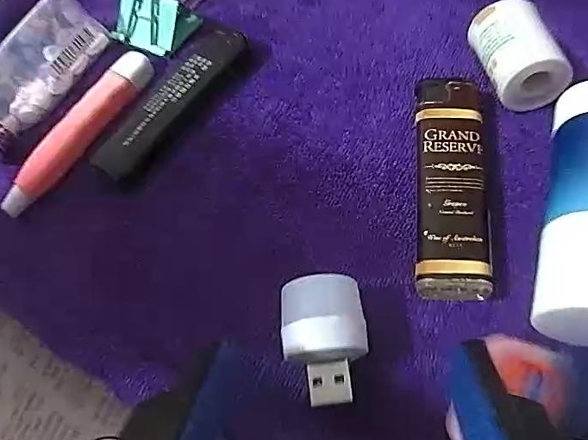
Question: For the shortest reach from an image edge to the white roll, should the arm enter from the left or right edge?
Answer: right

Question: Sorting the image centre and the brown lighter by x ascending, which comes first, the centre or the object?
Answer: the centre

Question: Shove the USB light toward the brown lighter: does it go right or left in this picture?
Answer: right

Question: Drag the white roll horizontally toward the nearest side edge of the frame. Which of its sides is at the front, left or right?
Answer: right

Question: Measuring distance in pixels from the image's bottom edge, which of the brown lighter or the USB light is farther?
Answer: the brown lighter

